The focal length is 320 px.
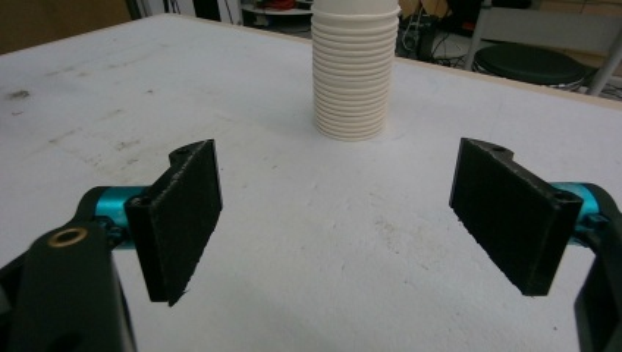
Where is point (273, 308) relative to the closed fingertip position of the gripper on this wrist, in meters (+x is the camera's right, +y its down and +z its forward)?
(-0.029, 0.067, 0.064)

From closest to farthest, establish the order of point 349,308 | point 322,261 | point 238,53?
point 349,308
point 322,261
point 238,53

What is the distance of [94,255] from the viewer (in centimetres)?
6.0

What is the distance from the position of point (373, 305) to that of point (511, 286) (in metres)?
0.083

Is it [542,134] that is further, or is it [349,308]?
[542,134]

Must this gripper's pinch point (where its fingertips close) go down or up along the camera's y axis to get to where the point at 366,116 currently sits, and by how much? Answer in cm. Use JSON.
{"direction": "up", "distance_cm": 5.9}

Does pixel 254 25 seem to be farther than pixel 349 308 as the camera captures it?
Yes

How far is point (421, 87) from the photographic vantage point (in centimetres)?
38.4

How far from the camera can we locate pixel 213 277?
191mm

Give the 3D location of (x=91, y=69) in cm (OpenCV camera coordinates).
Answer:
(-30.5, -14.8, 44.0)

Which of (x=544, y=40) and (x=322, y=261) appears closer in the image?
(x=322, y=261)

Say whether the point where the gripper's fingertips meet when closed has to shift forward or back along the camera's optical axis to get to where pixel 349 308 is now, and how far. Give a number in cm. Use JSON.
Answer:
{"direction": "forward", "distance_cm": 6.3}

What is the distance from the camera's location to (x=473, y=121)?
324 millimetres

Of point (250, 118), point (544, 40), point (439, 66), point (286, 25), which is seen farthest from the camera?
point (286, 25)

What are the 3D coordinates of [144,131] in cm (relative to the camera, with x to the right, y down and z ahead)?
(-16.5, -4.4, 31.6)

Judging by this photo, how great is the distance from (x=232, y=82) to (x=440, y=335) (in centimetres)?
35.2

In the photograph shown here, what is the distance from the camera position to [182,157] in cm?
9.3

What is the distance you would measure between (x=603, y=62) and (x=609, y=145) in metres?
1.700

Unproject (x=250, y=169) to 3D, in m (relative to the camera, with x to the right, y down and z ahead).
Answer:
(-0.051, -0.005, 0.268)

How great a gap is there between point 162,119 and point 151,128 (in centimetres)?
1.8

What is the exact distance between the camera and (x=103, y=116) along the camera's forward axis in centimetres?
34.1

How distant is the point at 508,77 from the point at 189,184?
3.612 ft

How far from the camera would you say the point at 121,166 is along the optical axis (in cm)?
27.4

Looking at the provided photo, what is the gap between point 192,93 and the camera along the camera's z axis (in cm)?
38.1

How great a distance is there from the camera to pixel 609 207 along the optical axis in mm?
76

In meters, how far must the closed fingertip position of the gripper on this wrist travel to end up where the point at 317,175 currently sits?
0.150

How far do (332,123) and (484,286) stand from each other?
0.578 ft
